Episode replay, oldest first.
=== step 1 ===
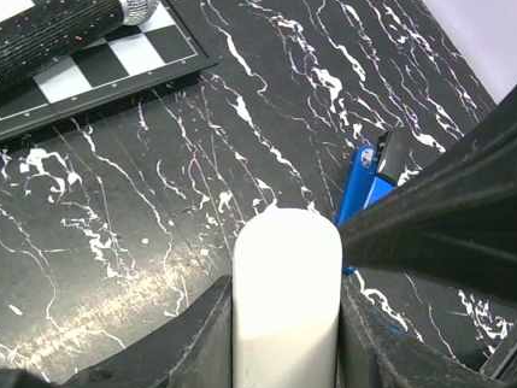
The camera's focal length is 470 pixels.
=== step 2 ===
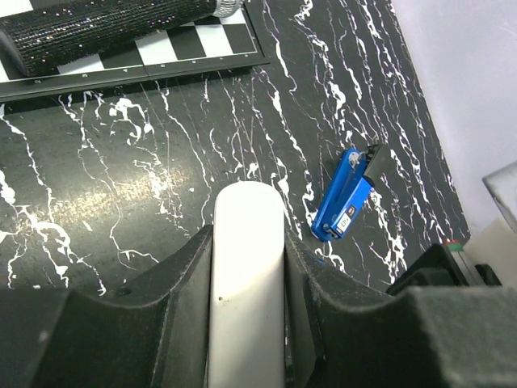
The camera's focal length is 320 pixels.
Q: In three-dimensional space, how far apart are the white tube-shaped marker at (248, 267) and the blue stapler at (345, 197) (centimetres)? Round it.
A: Approximately 30 centimetres.
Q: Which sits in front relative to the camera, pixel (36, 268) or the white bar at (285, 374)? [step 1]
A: Closer: the white bar at (285, 374)
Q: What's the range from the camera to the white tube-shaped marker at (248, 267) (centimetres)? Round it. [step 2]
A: I'd estimate 12 centimetres.
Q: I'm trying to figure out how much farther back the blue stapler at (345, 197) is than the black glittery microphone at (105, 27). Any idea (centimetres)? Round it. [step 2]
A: It's 15 centimetres deeper.
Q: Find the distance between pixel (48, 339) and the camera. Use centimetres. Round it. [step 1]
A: Somewhere near 33 centimetres.
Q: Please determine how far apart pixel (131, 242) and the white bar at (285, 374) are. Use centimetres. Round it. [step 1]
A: roughly 28 centimetres
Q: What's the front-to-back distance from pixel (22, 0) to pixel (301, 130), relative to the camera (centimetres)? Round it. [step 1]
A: Estimated 9 centimetres.
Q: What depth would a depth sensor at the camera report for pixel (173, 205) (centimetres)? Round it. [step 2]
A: I'd say 31 centimetres.
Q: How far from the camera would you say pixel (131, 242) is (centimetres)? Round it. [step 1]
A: About 38 centimetres.
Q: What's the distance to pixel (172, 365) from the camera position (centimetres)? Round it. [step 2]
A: It's roughly 7 centimetres from the lens.
